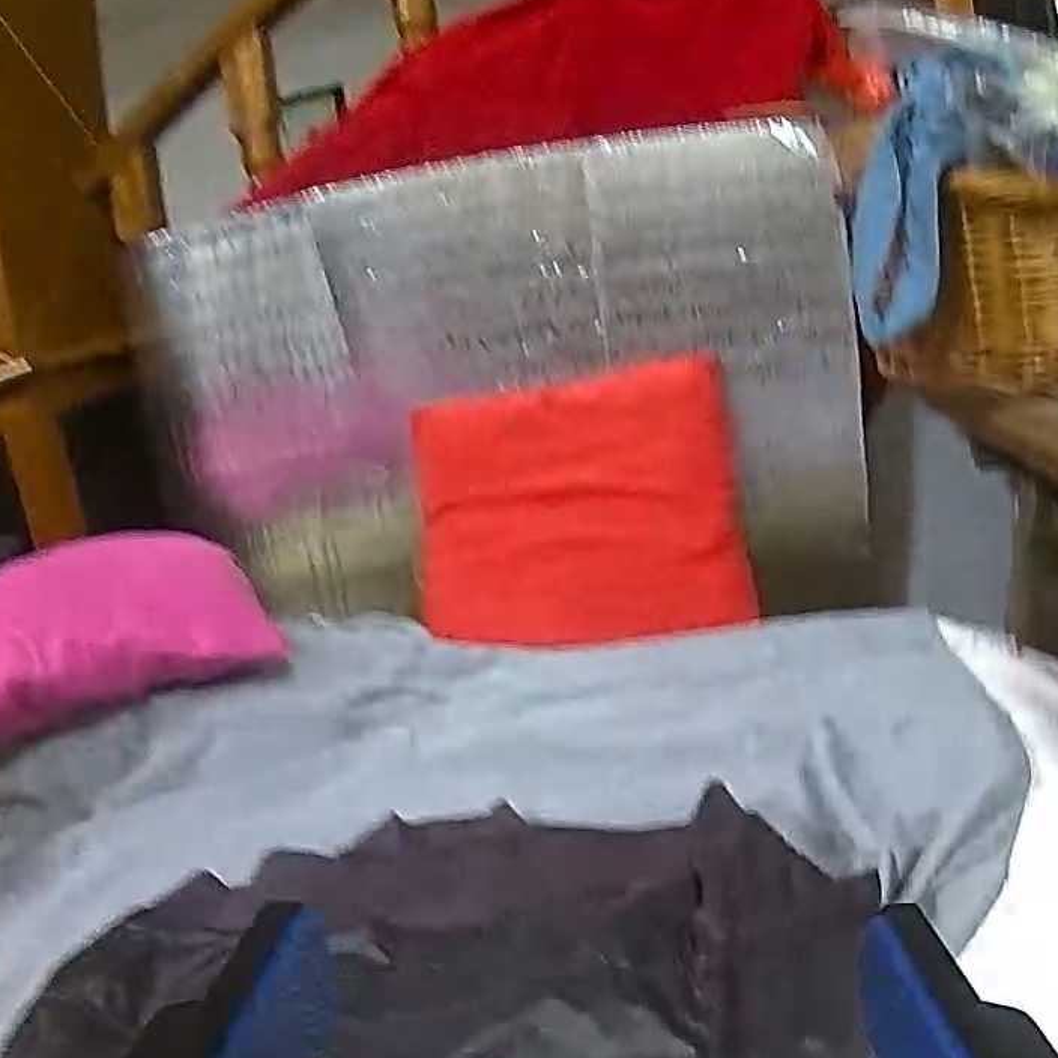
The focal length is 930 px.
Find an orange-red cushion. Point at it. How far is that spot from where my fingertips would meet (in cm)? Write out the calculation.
Where the fingertips would meet: at (590, 918), depth ≈ 12.9 cm
Orange-red cushion: at (577, 510), depth ≈ 111.4 cm
Ahead = object depth − fingertip depth = 111.4 − 12.9 = 98.5 cm
Right of the fingertips ≈ -0.8 cm
Down from the fingertips ≈ -22.3 cm
Straight-line distance = √(ahead² + right² + down²) = √(98.5² + (-0.8)² + (-22.3)²) = 101.0 cm
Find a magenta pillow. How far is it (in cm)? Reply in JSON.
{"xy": [68, 631], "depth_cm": 79.5}
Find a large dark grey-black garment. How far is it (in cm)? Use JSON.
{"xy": [585, 1033], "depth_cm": 41.6}
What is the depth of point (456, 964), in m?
0.489
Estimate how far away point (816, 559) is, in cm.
127.6
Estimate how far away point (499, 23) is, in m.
1.012
